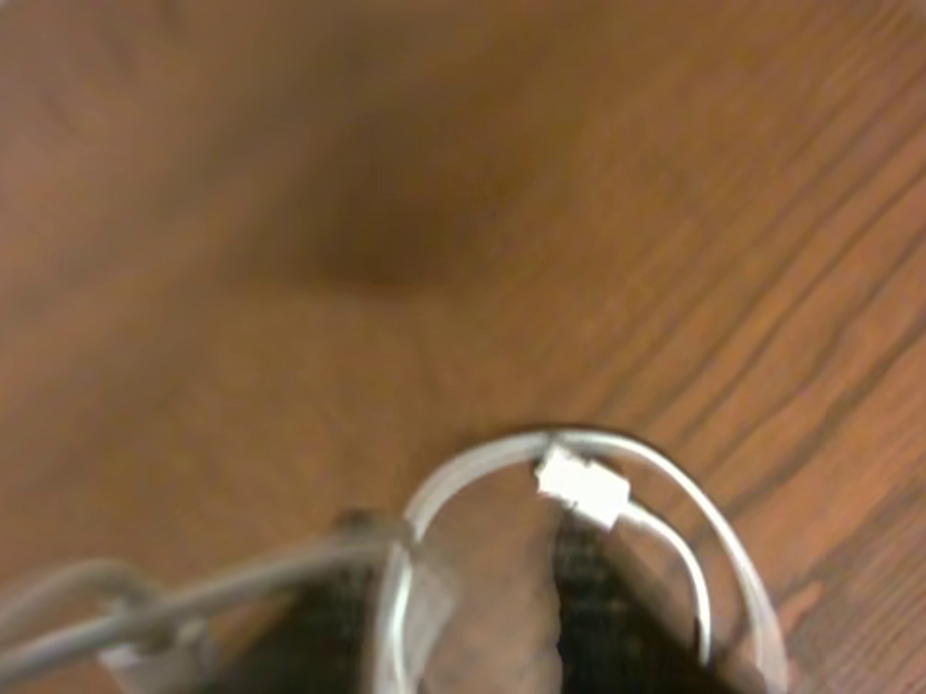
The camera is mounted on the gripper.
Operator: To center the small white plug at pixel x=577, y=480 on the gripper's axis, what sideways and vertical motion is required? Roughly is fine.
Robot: Right: 41 millimeters, down: 52 millimeters.
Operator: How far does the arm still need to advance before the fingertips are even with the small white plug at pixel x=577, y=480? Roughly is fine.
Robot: 93 millimeters.
